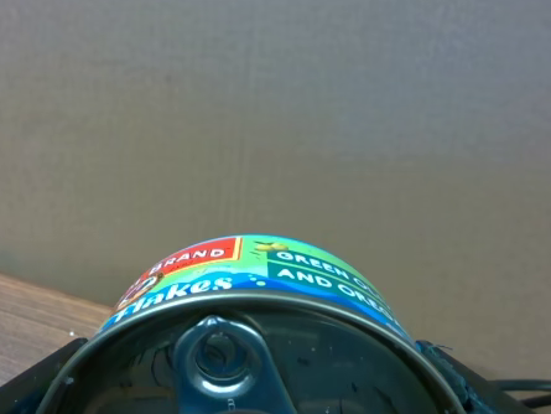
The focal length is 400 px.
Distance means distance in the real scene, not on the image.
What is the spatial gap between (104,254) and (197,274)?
9.87 inches

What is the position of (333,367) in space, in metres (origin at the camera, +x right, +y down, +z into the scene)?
(0.010, 0.028, 0.069)

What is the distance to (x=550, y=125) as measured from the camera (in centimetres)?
18.3

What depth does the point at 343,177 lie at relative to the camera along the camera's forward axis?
22.0 cm

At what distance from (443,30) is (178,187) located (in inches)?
6.55

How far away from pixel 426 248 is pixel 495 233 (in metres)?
0.03

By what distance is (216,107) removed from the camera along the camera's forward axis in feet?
0.73

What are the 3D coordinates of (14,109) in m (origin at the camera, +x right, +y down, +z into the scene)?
(-0.178, -0.066, 0.263)

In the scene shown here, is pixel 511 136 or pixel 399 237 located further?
pixel 399 237

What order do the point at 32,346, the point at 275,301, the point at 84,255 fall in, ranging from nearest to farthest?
1. the point at 275,301
2. the point at 32,346
3. the point at 84,255

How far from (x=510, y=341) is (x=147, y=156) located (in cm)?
23.9

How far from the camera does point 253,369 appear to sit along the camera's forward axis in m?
0.07

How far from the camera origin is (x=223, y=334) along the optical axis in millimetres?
65

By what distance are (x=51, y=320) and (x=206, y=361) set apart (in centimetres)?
26.5

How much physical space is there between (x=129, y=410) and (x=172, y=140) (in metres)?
0.19

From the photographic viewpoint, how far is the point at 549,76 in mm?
176

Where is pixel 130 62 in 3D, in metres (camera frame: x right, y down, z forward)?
(-0.083, -0.083, 0.227)

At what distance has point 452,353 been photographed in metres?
0.24

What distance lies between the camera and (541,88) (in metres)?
0.18

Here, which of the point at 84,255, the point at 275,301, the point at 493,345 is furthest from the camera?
the point at 84,255

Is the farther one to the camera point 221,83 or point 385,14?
point 221,83

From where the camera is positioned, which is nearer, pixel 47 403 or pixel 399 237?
pixel 47 403

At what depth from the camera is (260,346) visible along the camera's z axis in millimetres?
66
